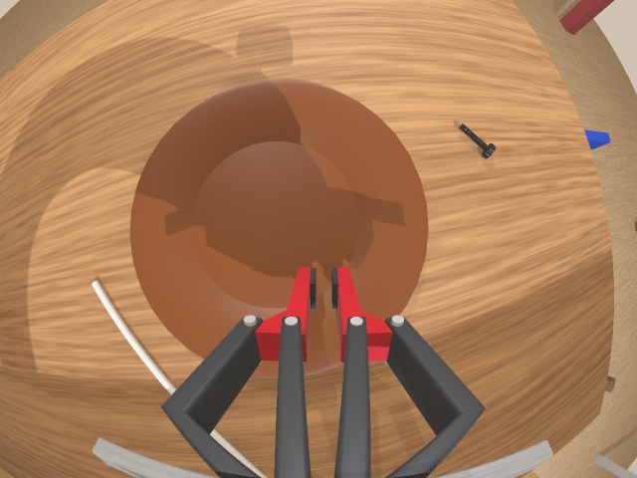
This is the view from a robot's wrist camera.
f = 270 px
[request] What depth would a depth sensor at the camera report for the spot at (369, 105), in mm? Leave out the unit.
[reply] 161
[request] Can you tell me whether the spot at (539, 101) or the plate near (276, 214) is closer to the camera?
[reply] plate near (276, 214)
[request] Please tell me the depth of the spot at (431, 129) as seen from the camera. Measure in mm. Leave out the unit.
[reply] 162
